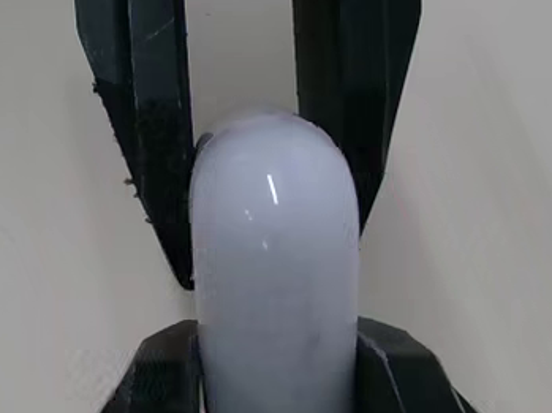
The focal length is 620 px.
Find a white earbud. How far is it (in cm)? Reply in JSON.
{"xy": [274, 201], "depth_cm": 7.2}
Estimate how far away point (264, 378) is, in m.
0.074
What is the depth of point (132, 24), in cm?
8.3
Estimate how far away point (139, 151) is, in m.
0.086
